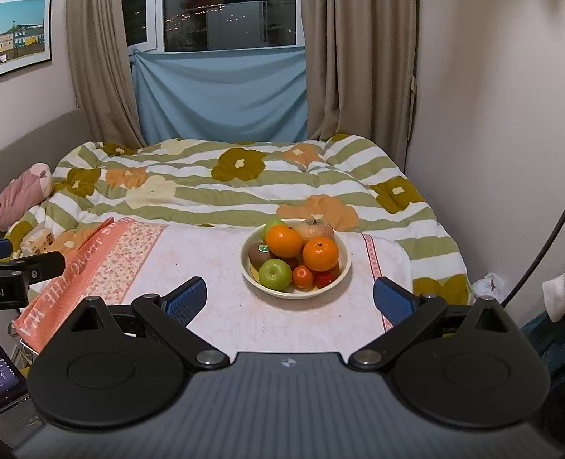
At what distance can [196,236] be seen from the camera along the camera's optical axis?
561mm

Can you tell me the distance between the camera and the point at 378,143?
149.1cm

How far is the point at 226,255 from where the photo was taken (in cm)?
51.3

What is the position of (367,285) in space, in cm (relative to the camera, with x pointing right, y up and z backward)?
(15.0, -9.9, -45.0)

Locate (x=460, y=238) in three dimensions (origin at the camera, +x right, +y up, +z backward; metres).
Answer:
(0.785, -0.049, -0.996)

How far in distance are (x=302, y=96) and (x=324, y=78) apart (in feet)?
0.988

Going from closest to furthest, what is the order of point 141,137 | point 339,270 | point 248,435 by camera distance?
point 248,435 < point 339,270 < point 141,137

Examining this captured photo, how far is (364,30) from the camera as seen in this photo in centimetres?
103.8

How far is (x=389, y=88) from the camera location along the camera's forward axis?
1.280 m

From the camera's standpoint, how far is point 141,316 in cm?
7.7

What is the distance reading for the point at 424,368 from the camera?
49 millimetres

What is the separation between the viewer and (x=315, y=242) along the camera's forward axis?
0.428 m

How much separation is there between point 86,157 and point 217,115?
0.862 meters

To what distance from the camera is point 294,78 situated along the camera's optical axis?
1.439 metres

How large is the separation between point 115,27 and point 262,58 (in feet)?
3.228

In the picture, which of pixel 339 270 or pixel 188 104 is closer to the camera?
pixel 339 270

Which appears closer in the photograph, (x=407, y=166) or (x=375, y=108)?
(x=375, y=108)

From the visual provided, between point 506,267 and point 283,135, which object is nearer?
point 506,267

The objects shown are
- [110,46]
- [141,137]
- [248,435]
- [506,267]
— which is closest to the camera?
[248,435]

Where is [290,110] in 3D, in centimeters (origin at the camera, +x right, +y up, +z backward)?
(4.9, 74.6, -156.6)

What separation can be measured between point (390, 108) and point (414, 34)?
489mm

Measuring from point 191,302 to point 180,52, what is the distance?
69.31 inches

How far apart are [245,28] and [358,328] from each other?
5.481 ft
